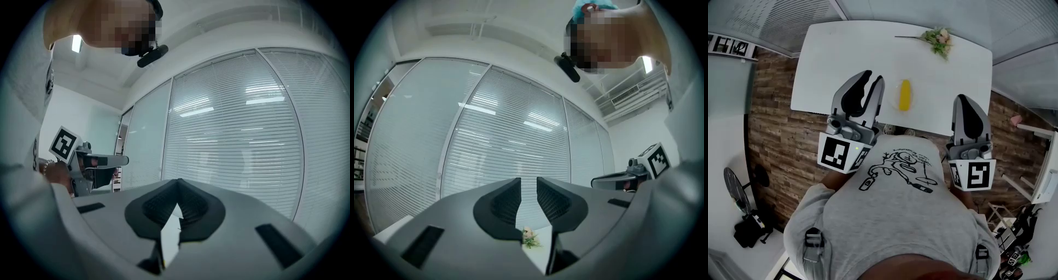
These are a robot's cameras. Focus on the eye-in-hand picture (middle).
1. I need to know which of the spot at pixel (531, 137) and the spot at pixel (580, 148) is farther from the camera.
the spot at pixel (580, 148)
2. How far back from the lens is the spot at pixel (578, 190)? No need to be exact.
around 64 mm
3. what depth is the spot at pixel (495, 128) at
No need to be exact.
around 585 mm
